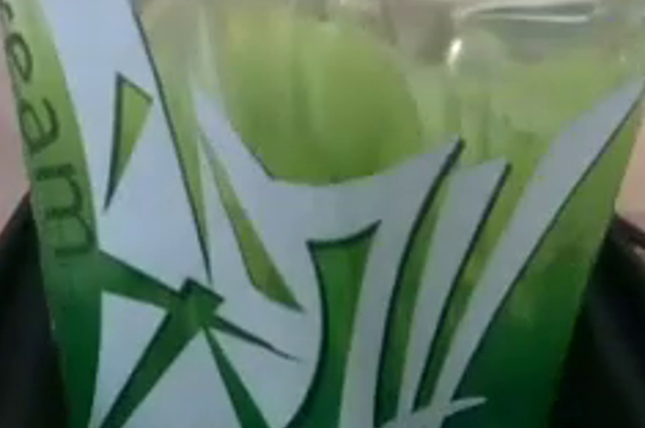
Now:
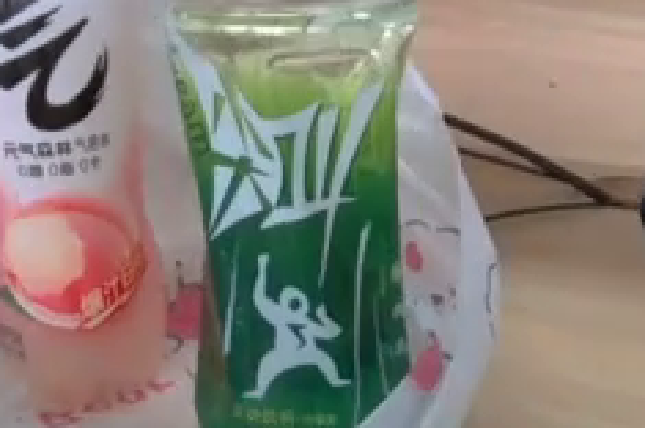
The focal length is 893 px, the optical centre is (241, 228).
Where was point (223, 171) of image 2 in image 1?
[132, 312]
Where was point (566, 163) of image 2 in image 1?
[626, 213]
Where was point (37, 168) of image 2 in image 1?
out of view
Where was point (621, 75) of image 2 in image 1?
out of view
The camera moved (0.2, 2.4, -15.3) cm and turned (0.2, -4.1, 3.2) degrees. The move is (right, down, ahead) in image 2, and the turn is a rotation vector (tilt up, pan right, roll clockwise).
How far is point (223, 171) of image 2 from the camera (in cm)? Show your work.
Same point in image 1: (132, 312)
Lens distortion: small
Without the rotation = (132, 312) rotated by (-0.2, 4.1, -3.2) degrees = (201, 319)
Shift in y = 319 - 171 = 148 px
Pixels from centre = 319 - 228 = 91 px
Depth = (focal length * move down - pixels from centre * move ahead) / shift = (893 * 2.4 - 91 * (-15.3)) / 148 = (2143.2 - (-1392.3)) / 148 = 3535.5 / 148 = 23.9 cm
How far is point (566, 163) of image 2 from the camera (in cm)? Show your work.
Same point in image 1: (626, 213)
Lens distortion: small
Without the rotation = (626, 213) rotated by (-0.2, 4.1, -3.2) degrees = (703, 192)
Shift in x = 703 - 566 = 137 px
Pixels from centre = 703 - 241 = 462 px
Depth = (focal length * move right - pixels from centre * move ahead) / shift = (893 * 0.2 - 462 * (-15.3)) / 137 = (178.6 - (-7068.6)) / 137 = 7247.2 / 137 = 52.9 cm
